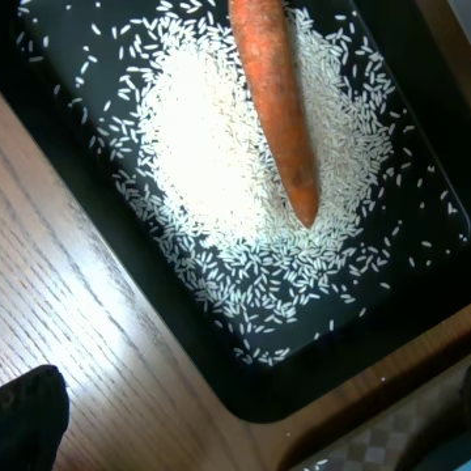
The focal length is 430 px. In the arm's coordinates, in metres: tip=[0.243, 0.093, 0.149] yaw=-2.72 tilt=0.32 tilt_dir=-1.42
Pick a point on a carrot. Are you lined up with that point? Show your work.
Carrot: pixel (258, 21)
Where the gripper would land: (237, 255)
Gap right in the image ≈ 0.008 m
Gap up in the image ≈ 0.120 m
Image right, in the arm's axes = (cos(yaw), sin(yaw)) = (cos(-2.72), sin(-2.72)) = (-0.912, -0.409)
Image up, in the arm's axes = (-sin(yaw), cos(yaw)) = (0.409, -0.912)
Move = gap right × image right + gap up × image up = 0.008 × (-0.912, -0.409) + 0.120 × (0.409, -0.912) = (0.042, -0.113) m
New position = tip + move = (0.243, 0.093) + (0.042, -0.113) = (0.285, -0.020) m
Length of the move = √(0.042² + (-0.113)²) = 0.121 m
Lined up (within 0.02 m)? 0.121 ≥ 0.02, so no
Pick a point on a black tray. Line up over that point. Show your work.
Black tray: pixel (262, 393)
Where the gripper would land: (237, 255)
Gap right in the image ≈ 0.014 m
Gap up in the image ≈ -0.081 m
Image right, in the arm's axes = (cos(yaw), sin(yaw)) = (cos(-2.72), sin(-2.72)) = (-0.912, -0.409)
Image up, in the arm's axes = (-sin(yaw), cos(yaw)) = (0.409, -0.912)
Move = gap right × image right + gap up × image up = 0.014 × (-0.912, -0.409) + (-0.081) × (0.409, -0.912) = (-0.046, 0.068) m
New position = tip + move = (0.243, 0.093) + (-0.046, 0.068) = (0.197, 0.161) m
Length of the move = √((-0.046)² + 0.068²) = 0.082 m
Lined up already (within 0.02 m)? 0.082 ≥ 0.02, so no
